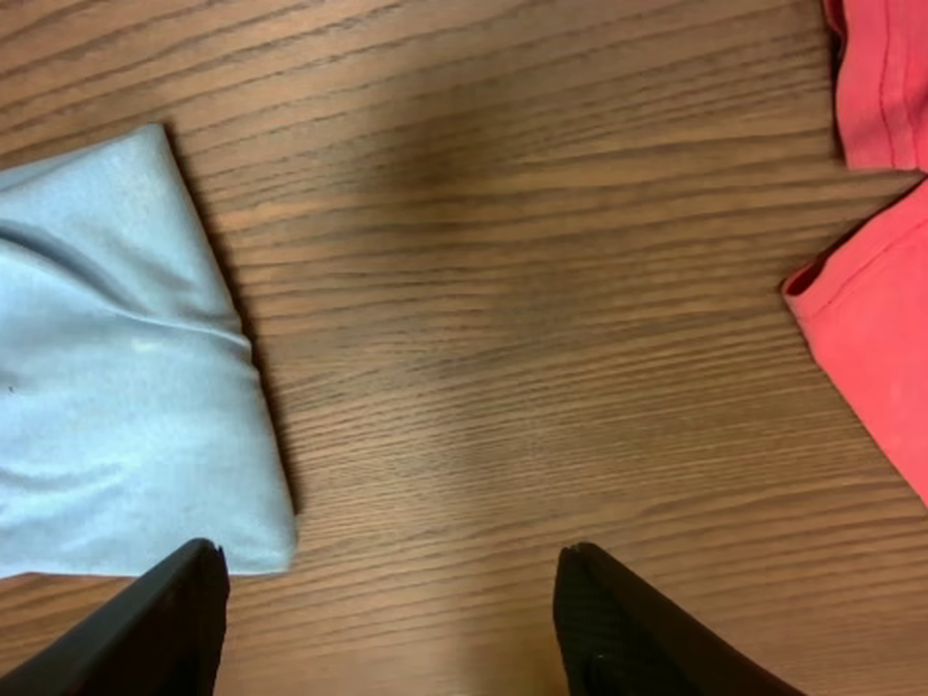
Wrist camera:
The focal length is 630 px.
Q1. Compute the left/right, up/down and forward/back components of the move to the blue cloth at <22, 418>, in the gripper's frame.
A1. 145mm to the left, 57mm down, 139mm forward

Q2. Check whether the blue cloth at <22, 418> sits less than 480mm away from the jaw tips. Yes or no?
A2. yes

